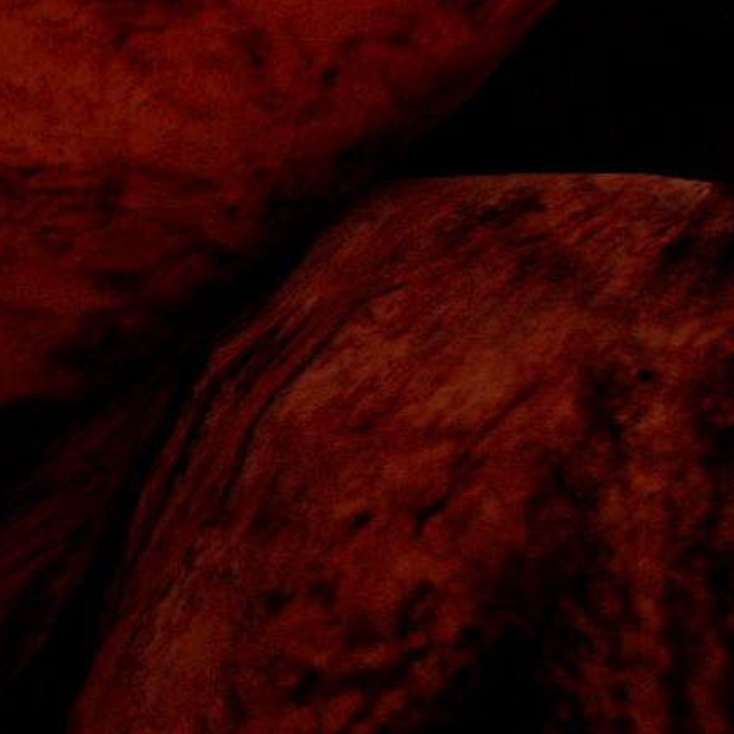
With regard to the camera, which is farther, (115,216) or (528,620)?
(115,216)

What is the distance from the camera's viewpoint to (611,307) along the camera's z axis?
7.20ft

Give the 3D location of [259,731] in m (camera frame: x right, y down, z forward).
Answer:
(-0.33, 1.13, 1.64)

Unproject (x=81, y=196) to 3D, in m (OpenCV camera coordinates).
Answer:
(-1.60, -0.95, 3.11)

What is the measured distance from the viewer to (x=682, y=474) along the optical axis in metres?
1.60

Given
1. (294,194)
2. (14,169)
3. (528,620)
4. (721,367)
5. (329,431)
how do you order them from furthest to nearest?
(294,194) → (14,169) → (329,431) → (721,367) → (528,620)

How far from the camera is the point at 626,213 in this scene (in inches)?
107

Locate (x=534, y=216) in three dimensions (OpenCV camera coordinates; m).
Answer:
(0.90, -0.80, 2.90)

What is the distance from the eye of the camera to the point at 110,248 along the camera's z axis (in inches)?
136

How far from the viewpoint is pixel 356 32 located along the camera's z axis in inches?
122

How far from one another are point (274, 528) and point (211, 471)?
0.57 metres

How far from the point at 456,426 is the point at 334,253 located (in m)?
1.84

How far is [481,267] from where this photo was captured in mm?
2677

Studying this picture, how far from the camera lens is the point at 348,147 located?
148 inches

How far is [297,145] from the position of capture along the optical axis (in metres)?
3.49

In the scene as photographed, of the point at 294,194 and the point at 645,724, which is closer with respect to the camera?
the point at 645,724

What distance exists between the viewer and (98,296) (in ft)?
11.9

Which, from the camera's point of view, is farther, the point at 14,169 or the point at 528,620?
the point at 14,169

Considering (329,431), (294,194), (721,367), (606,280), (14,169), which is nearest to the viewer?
(721,367)

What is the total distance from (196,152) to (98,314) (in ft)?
4.37

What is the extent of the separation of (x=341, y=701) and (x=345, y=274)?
88.5 inches

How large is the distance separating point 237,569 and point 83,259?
2355 mm

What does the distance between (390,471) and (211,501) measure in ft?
2.97
